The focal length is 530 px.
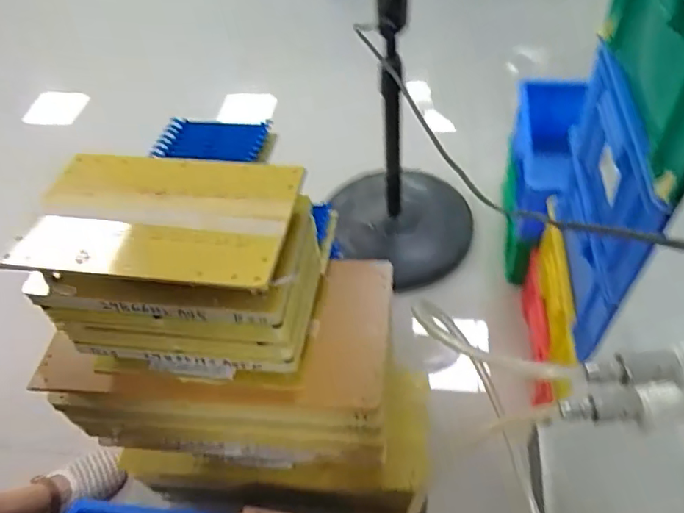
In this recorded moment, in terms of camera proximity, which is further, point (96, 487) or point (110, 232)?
point (96, 487)

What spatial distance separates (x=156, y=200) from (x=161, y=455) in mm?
488

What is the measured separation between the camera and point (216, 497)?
0.974m

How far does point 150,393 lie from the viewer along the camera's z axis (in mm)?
608

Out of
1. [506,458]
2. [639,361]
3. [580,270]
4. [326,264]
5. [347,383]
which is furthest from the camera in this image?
[506,458]

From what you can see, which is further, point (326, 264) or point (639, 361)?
point (326, 264)

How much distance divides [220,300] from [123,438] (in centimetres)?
33.8

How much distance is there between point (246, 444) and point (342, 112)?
3.494ft

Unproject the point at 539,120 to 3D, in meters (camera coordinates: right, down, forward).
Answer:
(0.442, -0.303, 1.166)

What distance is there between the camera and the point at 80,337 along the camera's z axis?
56.0cm

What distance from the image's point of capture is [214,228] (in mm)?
497

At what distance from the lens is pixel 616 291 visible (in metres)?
0.600

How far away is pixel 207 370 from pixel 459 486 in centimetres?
66.0

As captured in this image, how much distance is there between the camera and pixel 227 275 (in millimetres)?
447

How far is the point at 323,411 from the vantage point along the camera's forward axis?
0.576 metres

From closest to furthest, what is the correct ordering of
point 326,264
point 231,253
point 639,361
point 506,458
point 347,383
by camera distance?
point 639,361
point 231,253
point 347,383
point 326,264
point 506,458

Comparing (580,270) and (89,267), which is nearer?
(89,267)

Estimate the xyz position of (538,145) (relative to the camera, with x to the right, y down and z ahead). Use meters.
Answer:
(0.456, -0.256, 1.209)

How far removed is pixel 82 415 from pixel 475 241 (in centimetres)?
91.7

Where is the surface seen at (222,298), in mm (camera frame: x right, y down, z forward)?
(-107, 37, 483)

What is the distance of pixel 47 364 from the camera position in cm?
62.1

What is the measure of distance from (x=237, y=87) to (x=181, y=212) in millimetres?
2240

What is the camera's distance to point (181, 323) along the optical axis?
508 millimetres
